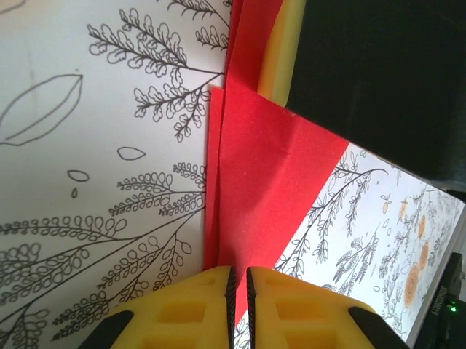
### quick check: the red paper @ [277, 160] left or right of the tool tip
Right, as far as I can tell.

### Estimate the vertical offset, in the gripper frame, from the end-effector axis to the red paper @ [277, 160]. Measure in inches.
Move the gripper 1.2 in up.

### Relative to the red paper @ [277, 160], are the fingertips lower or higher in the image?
The fingertips are lower in the image.

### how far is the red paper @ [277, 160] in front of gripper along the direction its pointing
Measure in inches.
Around 1.1 in to go.

